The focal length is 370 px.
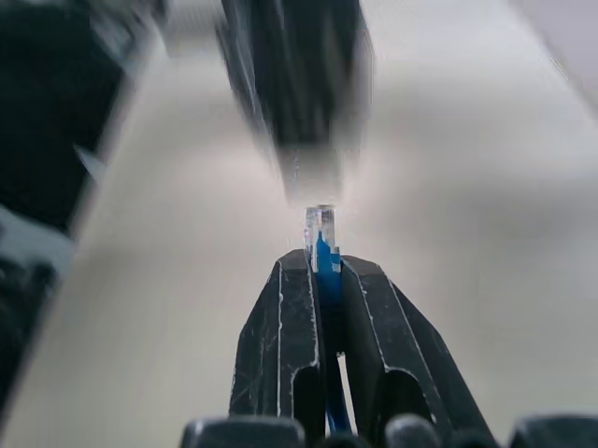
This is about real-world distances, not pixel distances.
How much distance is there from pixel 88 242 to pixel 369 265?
25.2 centimetres

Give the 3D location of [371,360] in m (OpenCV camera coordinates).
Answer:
(0.013, 0.023, 0.062)

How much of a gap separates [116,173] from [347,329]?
0.969 ft

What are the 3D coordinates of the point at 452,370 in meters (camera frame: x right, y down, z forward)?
(0.026, 0.024, 0.060)

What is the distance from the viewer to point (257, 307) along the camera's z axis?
7.2 cm

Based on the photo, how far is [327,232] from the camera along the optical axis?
0.312ft

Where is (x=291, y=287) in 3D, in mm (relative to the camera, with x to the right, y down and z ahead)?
(-1, 12, 73)

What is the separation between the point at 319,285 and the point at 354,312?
0.50 inches

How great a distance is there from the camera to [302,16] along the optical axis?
0.309 ft

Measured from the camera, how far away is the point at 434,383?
0.058 metres

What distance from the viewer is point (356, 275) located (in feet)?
0.254

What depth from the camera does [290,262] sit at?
82 mm

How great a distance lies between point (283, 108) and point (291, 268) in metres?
0.050

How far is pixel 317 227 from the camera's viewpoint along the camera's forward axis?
0.317 feet

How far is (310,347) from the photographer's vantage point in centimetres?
5.9

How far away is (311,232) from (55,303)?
0.224m

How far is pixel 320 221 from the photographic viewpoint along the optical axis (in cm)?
9.8

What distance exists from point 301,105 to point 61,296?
0.227 m
